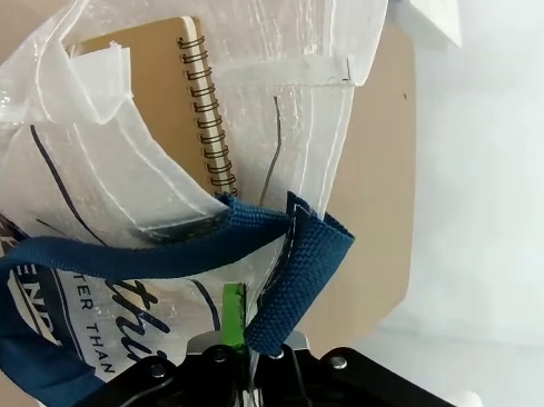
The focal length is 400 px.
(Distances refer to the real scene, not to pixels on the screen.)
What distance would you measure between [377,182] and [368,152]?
6.4 cm

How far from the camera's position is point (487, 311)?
1.188 metres

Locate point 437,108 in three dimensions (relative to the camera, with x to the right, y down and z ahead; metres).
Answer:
(0.553, -0.321, 1.241)

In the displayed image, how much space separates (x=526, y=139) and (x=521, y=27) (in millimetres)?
365

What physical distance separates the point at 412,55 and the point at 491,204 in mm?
617

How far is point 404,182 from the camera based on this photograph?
0.800 meters

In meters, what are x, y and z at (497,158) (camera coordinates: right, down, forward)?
(0.715, -0.147, 1.132)

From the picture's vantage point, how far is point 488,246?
3.866ft

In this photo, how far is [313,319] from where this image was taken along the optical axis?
0.562 m

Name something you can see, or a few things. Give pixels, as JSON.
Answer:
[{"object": "flat tan spiral-bound notebook", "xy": [162, 95]}, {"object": "bag", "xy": [135, 150]}]

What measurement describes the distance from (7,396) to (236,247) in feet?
0.864

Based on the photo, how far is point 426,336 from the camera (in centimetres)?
133.0

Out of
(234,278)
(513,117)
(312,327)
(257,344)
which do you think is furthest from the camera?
(513,117)

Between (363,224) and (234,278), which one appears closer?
(234,278)

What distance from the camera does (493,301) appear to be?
117.5 centimetres

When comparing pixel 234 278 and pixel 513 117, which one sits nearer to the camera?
pixel 234 278

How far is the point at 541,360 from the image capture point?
1022mm

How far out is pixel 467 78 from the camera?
3.833 ft
